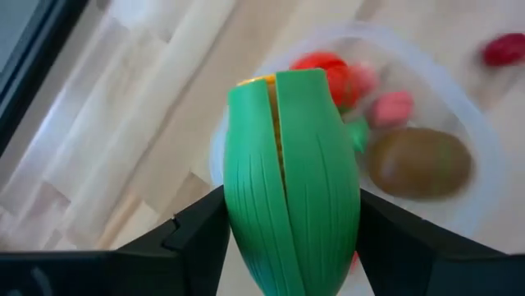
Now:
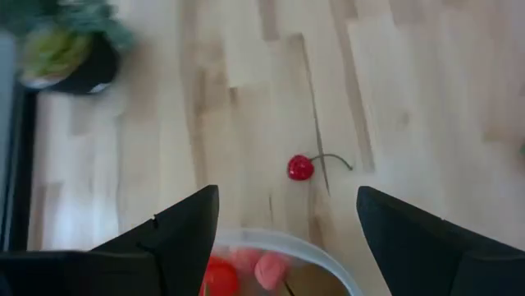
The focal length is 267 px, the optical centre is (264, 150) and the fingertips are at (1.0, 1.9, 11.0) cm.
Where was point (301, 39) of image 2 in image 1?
out of view
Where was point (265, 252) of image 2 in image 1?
[393, 88]
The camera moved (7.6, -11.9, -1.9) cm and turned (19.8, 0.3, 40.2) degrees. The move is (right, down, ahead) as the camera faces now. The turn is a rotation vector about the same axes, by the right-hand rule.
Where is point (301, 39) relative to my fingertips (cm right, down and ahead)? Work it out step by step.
In image 1: out of view, so can't triangulate
Depth by eye ≈ 32.6 cm
Right of the camera = (x - centre x) × depth / focal length = (301 - 264) × 32.6 / 267 = 4.5 cm
Down from the camera = (y - centre y) × depth / focal length = (39 - 150) × 32.6 / 267 = -13.6 cm
From the fingertips = (right, down, depth) - fingertips = (4.5, -13.6, 32.6) - (1.0, 1.9, 11.0) = (3.5, -15.5, 21.6) cm
Between the fingers? no
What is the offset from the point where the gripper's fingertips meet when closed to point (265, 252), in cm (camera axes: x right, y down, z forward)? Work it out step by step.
In image 1: (393, 88)
Lens distortion: small
Without the rotation = (393, 88) rotated by (-19.8, -0.3, -40.2) degrees = (347, 111)
Parallax in y = 111 - 252 = -141 px
Pixels from centre = 111 - 150 = -39 px
Depth = (focal length × move down - pixels from centre × move ahead) / parallax = (267 × (-11.9) - (-39) × (-1.9)) / (-141) = (-3177.3 - 74.1) / (-141) = -3251.4 / (-141) = 23.1 cm
Right of the camera = (x - centre x) × depth / focal length = (265 - 264) × 23.1 / 267 = 0.1 cm
Down from the camera = (y - centre y) × depth / focal length = (252 - 150) × 23.1 / 267 = 8.8 cm
From the fingertips = (right, down, depth) - fingertips = (0.1, 8.8, 23.1) - (1.0, 1.9, 11.0) = (-0.9, 6.9, 12.1) cm
Between the fingers? no
